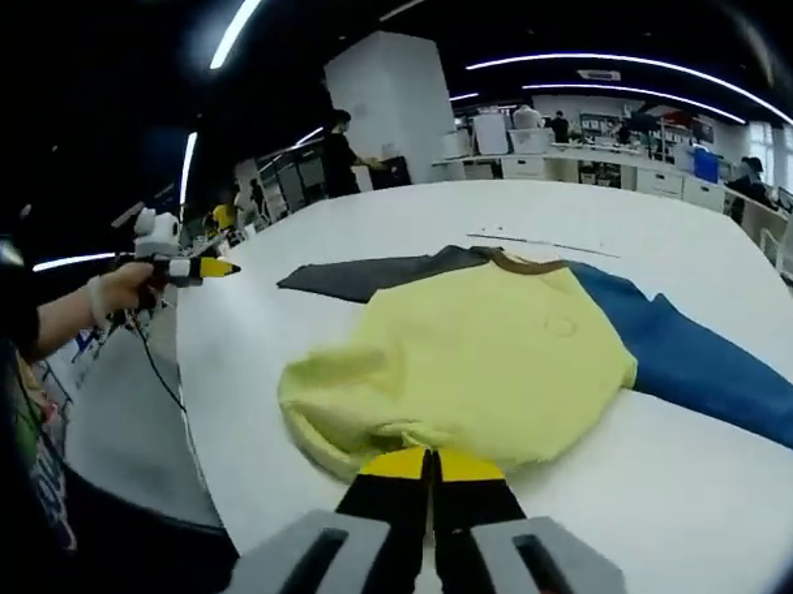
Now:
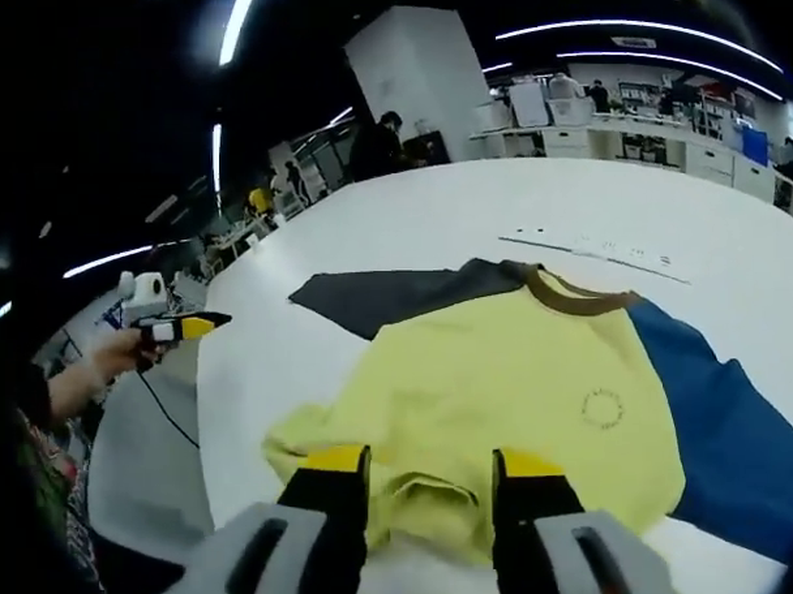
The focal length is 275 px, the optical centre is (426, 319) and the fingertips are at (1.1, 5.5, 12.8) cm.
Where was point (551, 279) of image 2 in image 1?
[510, 255]
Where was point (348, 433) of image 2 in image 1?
[355, 362]
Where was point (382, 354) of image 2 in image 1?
[379, 307]
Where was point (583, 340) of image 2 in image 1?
[539, 290]
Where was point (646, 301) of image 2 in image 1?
[586, 265]
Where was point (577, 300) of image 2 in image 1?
[531, 265]
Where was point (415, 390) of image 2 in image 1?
[408, 328]
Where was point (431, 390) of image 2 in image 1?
[424, 325]
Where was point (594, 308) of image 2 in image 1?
[544, 269]
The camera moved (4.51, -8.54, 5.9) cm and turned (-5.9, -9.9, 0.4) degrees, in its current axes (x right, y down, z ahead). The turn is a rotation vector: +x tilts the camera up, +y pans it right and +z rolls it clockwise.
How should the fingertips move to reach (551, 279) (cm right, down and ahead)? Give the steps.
Same point in image 1: (510, 255)
Lens distortion: small
Corrected for the turn = (510, 255) rotated by (5.9, 9.9, -0.4) degrees = (569, 217)
Shift in y = 217 - 279 = -62 px
Pixels from centre = 217 - 319 = -102 px
Depth = (focal length · move down - pixels from centre · move ahead) / shift = (275 · (-8.54) - (-102) · 5.9) / (-62) = (-2348.5 - (-601.8)) / (-62) = -1746.7 / (-62) = 28.2 cm
Right of the camera ≈ 13.9 cm
Down from the camera ≈ -4.5 cm
From the fingertips = (right, down, depth) - fingertips = (13.9, -4.5, 28.2) - (1.1, 5.5, 12.8) = (12.8, -10.0, 15.4) cm
Is that point where the fingertips would close? no
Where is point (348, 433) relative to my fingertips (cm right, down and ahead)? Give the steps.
Same point in image 1: (355, 362)
Lens distortion: too large to triangulate
Depth by eye ≈ 19.4 cm
Right of the camera ≈ -6.0 cm
Down from the camera ≈ 8.8 cm
From the fingertips = (right, down, depth) - fingertips = (-6.0, 8.8, 19.4) - (1.1, 5.5, 12.8) = (-7.1, 3.3, 6.6) cm
Is that point where the fingertips would close? no
